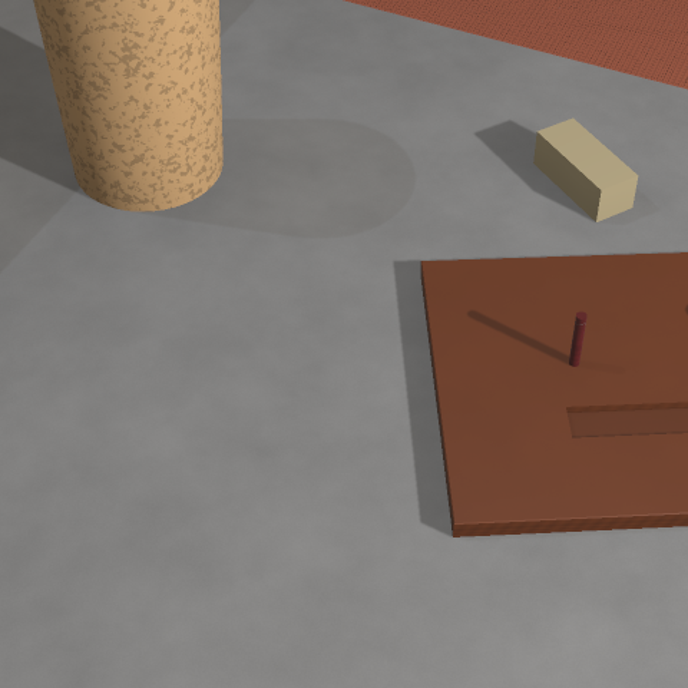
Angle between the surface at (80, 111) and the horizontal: 87 deg
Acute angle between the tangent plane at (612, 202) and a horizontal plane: 90 deg
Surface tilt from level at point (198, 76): 87 deg
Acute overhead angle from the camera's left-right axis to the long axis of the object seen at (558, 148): 60 deg
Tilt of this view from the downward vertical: 44 deg
